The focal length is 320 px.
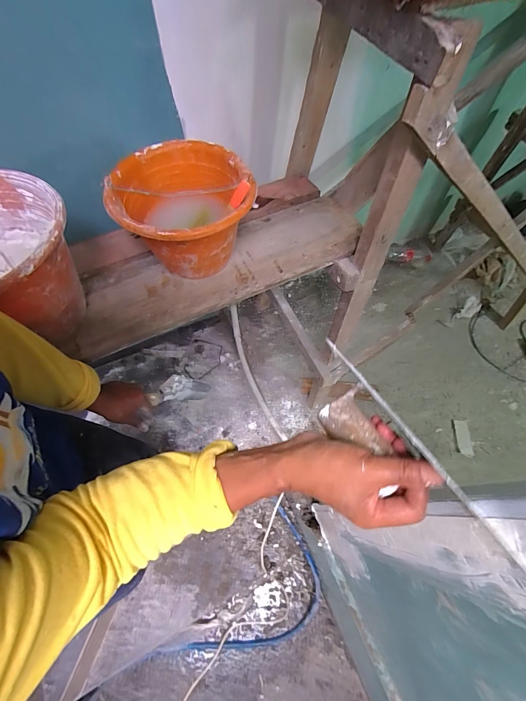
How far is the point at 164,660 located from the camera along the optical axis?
136.4 cm

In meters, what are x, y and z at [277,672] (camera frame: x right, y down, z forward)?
(0.062, 1.376, 1.364)

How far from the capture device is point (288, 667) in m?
1.376

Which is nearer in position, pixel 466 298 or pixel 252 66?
pixel 252 66

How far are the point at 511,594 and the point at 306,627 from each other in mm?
1505

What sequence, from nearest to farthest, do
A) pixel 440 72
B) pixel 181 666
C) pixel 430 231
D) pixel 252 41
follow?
pixel 440 72 → pixel 252 41 → pixel 181 666 → pixel 430 231

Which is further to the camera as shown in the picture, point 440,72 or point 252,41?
point 252,41

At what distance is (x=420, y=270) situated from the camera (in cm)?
160.0

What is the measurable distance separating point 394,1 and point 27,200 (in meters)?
0.606

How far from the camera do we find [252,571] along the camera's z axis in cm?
134.6

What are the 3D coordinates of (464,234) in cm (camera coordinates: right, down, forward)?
(109.0, -62.9, 172.9)

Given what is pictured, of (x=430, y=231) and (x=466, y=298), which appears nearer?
(x=466, y=298)

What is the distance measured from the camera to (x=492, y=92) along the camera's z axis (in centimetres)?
109.7

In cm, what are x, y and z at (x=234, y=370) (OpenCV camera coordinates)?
(-13.5, 9.6, 149.5)

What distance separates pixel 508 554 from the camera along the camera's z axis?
288mm

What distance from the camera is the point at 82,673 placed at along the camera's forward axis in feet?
3.952

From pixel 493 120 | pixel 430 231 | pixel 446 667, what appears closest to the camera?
pixel 446 667

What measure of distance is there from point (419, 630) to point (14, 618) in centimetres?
65.4

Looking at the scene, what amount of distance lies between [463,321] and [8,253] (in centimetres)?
165.3

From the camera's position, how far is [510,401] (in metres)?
1.315

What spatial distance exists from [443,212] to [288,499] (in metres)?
1.556

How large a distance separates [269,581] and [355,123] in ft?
6.117

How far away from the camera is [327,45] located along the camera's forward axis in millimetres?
601
